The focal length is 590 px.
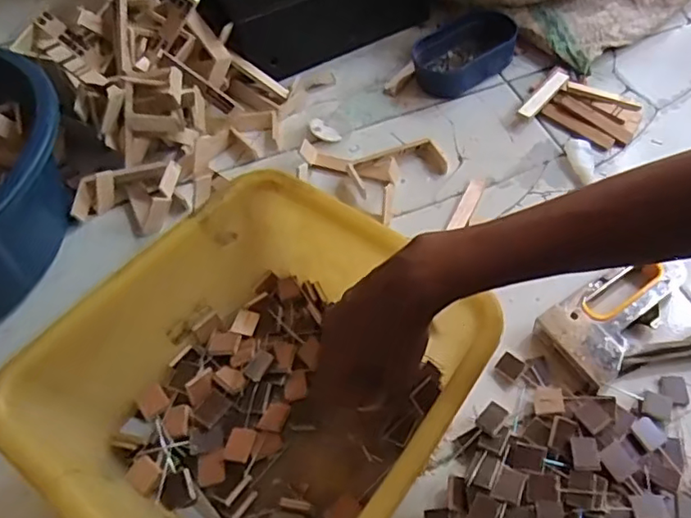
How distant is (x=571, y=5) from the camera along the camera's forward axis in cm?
77.1

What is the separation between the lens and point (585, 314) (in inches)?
19.93

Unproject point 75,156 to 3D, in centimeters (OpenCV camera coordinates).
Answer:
(-30.4, -12.4, 73.1)

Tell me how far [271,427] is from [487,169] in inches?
13.89

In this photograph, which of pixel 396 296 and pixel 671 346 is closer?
pixel 396 296

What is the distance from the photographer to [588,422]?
468 mm

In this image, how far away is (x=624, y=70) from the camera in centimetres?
70.2

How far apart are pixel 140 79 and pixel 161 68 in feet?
0.083

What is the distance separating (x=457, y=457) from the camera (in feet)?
1.570

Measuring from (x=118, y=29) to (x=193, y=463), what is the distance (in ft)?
1.577

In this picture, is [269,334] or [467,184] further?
[467,184]

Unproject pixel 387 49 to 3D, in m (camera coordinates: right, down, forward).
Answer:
(0.059, -0.291, 0.784)

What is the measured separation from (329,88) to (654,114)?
0.417 metres

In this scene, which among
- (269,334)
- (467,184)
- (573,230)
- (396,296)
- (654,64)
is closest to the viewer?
(573,230)

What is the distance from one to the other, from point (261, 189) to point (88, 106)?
0.858 ft

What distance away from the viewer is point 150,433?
0.510m

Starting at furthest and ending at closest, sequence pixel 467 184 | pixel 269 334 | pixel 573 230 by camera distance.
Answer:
pixel 467 184
pixel 269 334
pixel 573 230

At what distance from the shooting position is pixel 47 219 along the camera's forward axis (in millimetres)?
648

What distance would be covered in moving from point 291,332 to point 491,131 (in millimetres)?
342

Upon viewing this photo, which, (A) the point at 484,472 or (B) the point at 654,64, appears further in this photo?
(B) the point at 654,64

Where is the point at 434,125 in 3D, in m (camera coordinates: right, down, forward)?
(0.110, -0.164, 0.696)

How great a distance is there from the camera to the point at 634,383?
1.607 ft

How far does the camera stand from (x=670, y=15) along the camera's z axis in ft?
2.417
